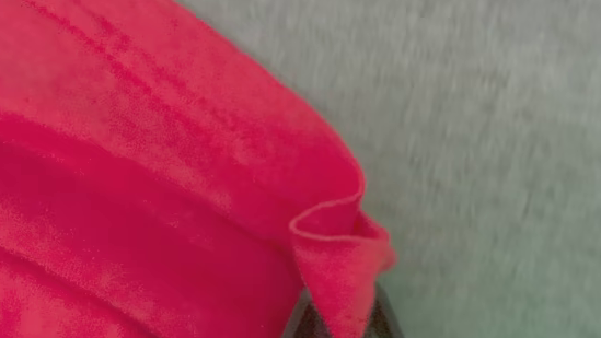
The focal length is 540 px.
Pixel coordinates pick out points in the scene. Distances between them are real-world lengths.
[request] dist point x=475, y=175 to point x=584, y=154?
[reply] 24 mm
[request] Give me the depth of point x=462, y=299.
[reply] 108 mm
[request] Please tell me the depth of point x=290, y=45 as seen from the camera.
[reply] 119 mm
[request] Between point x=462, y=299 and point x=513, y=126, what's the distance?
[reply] 38 mm
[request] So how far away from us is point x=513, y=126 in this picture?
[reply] 113 mm
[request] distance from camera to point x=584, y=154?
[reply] 111 mm
